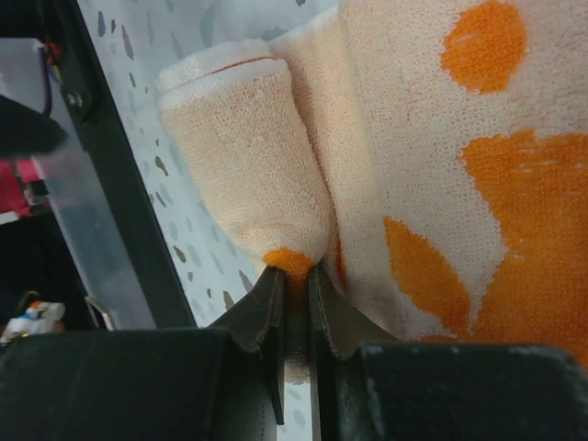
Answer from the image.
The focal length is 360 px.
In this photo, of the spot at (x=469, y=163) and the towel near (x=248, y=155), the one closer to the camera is the spot at (x=469, y=163).
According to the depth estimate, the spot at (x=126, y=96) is 10 in from the camera.
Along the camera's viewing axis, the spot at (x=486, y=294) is 4 in out.
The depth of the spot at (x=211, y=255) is 10 in.
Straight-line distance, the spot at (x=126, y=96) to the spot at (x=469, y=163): 10 in.
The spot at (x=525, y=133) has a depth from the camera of 3 in.
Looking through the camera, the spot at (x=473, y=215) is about 4 in away.
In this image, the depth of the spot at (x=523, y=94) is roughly 3 in.
